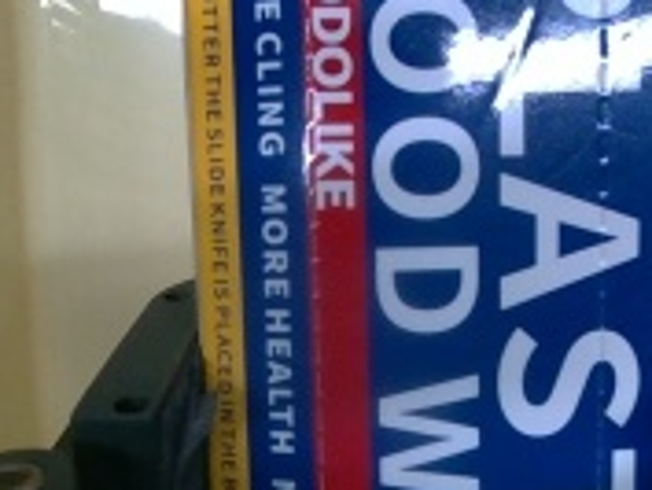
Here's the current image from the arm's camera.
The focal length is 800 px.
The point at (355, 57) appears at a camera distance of 8.0cm.
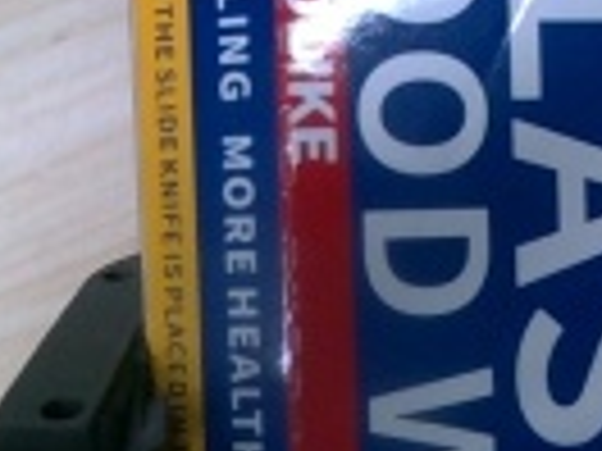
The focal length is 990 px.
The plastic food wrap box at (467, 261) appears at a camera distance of 8.2cm.
